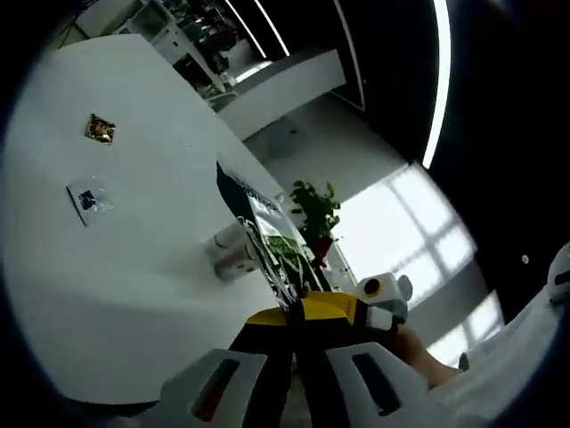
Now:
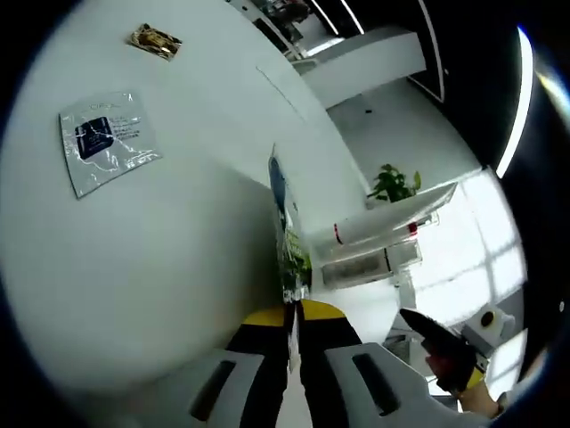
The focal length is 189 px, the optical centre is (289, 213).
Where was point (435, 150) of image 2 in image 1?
[360, 157]
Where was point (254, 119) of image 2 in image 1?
[162, 175]
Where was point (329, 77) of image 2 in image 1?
[253, 104]
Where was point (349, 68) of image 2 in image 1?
[271, 93]
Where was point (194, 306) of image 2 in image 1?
[134, 271]
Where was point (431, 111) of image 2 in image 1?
[353, 122]
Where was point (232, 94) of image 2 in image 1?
[148, 160]
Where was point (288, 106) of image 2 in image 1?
[192, 154]
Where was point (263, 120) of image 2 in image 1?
[168, 174]
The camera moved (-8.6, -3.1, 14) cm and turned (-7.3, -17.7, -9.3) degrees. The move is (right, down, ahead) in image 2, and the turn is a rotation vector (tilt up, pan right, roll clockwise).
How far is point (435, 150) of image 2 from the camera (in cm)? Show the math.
In image 1: (360, 157)
Lens distortion: too large to triangulate
Depth ~ 204.2 cm
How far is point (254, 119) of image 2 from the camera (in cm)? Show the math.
In image 1: (162, 175)
Lens distortion: too large to triangulate
Depth ~ 21.3 cm
